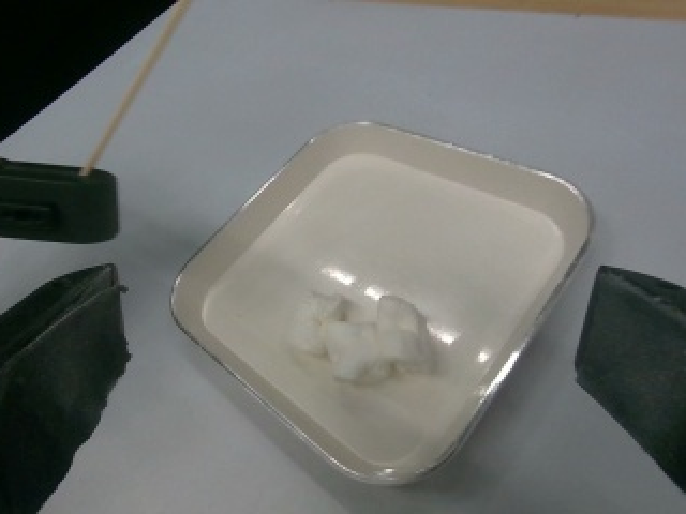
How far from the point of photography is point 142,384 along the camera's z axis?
21.6 centimetres

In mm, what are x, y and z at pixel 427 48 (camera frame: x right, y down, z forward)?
(57, -142, 321)

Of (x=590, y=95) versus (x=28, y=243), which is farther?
(x=28, y=243)

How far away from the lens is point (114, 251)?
0.908 feet

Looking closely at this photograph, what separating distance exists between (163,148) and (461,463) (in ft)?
0.923

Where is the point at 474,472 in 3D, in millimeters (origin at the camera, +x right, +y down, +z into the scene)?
(45, 74, 165)

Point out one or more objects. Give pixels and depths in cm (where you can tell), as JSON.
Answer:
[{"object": "dish", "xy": [534, 183], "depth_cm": 21.3}, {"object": "skewer", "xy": [131, 91]}]

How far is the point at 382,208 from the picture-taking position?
244mm

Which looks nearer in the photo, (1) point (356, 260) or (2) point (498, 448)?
(2) point (498, 448)

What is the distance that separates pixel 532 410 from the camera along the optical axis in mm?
172

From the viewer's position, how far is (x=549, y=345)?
184mm

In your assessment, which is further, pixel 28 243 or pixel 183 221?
pixel 28 243

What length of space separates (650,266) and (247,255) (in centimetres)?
18.0

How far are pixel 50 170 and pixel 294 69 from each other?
0.232 m

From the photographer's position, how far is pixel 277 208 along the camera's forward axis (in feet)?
0.840

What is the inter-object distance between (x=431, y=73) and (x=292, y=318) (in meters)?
0.187

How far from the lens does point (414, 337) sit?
0.178m

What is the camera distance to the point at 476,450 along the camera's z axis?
16.8 cm
